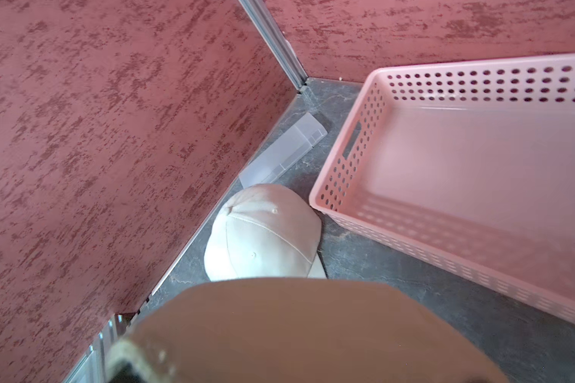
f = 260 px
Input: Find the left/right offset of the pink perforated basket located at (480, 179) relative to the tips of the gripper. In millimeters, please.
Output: right 252
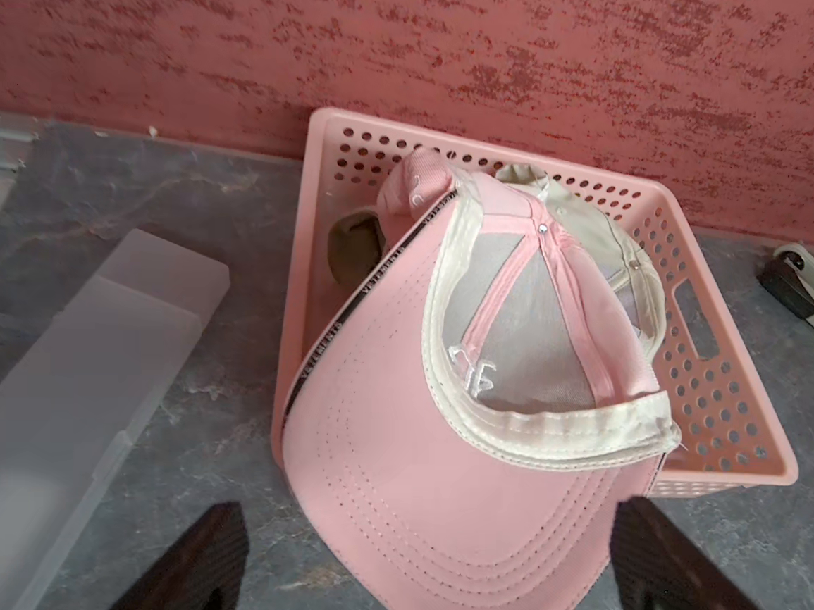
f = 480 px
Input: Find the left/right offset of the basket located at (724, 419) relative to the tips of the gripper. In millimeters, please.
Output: right 226
